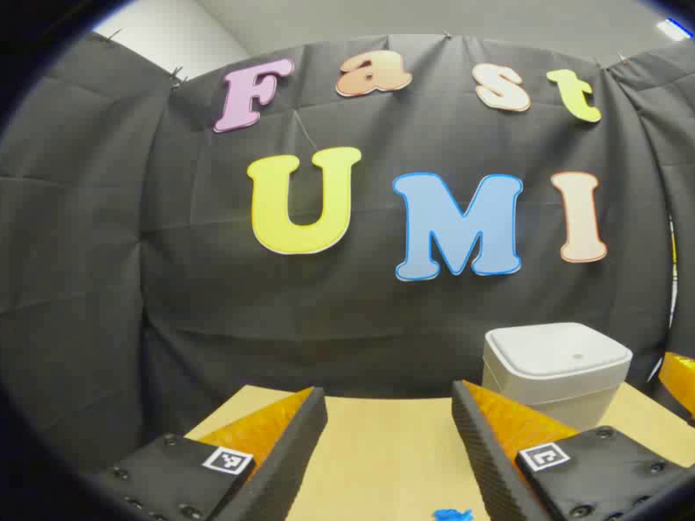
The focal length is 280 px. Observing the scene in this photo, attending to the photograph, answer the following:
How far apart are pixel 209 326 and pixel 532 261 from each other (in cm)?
105.2

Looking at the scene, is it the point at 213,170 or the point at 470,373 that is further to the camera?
the point at 213,170

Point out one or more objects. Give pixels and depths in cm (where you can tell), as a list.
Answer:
- white garbage bin [557,371]: 26.1 cm
- small blue scrap [451,517]
- light wooden table [378,467]: 40.3 cm

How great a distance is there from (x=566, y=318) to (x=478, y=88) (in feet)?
3.118

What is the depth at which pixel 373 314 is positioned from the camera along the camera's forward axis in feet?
2.529

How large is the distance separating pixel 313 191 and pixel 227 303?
47.2 centimetres

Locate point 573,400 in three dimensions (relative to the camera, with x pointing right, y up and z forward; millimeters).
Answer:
(310, -228, 249)

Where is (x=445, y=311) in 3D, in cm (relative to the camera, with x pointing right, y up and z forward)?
(27.7, -16.7, 74.6)

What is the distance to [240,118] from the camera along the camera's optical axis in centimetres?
85.2

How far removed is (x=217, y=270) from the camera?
2.712 ft

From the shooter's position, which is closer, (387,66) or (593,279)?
(593,279)

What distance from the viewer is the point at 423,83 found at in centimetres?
78.3

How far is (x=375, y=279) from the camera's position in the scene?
77.3 centimetres

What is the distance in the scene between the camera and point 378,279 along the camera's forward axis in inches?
30.42

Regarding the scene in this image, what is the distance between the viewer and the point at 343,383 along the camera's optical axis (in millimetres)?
775

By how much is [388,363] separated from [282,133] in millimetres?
895

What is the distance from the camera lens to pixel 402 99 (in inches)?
31.13
